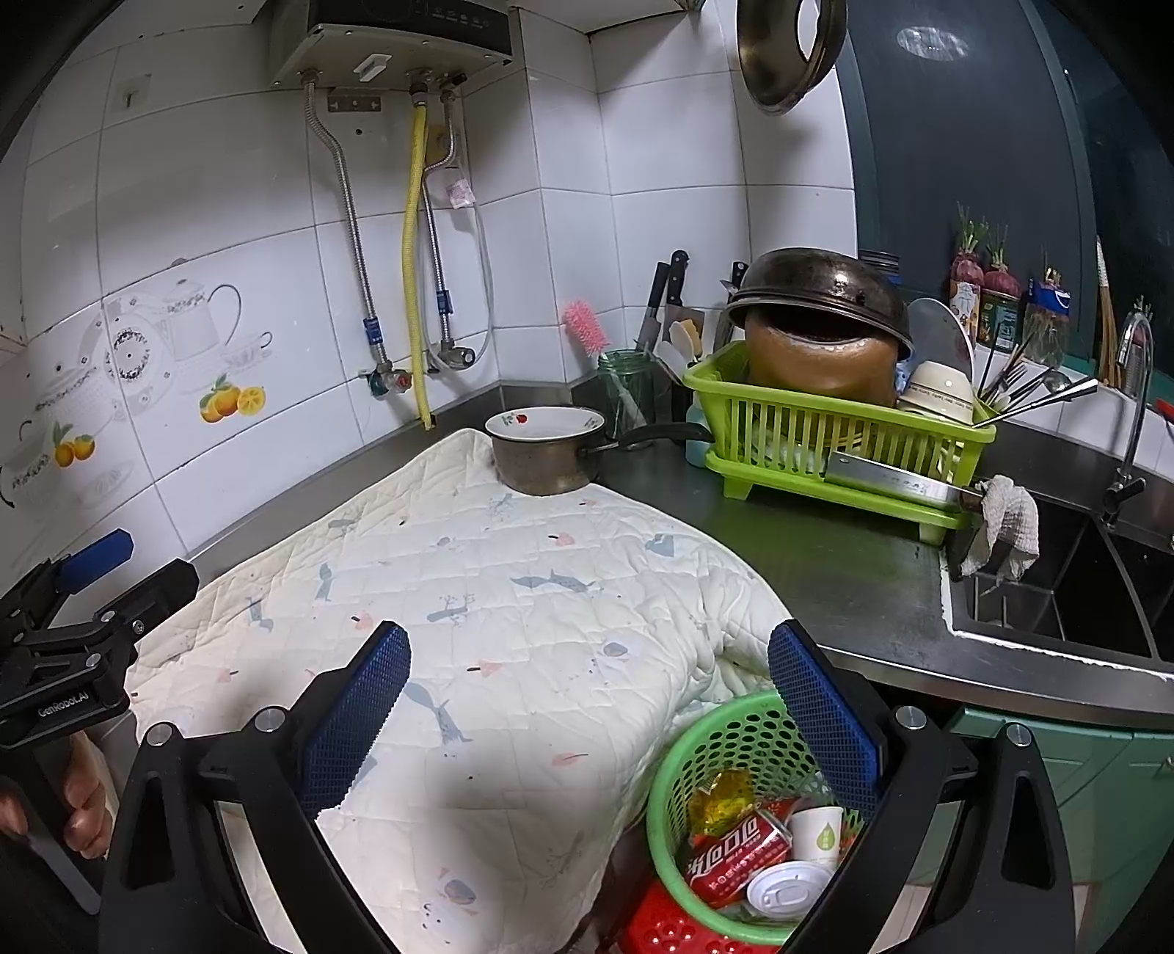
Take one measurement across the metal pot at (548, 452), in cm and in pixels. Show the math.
True size ≈ 32.0 cm
Opposite edges: (495, 456), (709, 432)
Size in the image = √((709 − 495)² + (456 − 432)²) = 215 px
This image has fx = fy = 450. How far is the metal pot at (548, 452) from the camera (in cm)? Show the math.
Depth = focal length × true size / size in the image = 450 × 32.0 / 215 = 67.0 cm
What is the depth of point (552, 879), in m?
0.25
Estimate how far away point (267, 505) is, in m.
0.52
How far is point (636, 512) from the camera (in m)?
0.62
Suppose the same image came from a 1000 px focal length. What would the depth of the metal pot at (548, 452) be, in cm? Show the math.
Depth = focal length × true size / size in the image = 1000 × 32.0 / 215 = 148.8 cm
